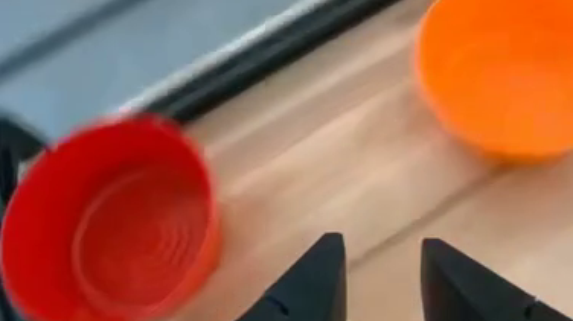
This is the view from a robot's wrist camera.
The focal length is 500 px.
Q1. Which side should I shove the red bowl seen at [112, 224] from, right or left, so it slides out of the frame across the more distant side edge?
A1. left

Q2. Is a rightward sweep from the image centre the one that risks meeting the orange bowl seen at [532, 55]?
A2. yes

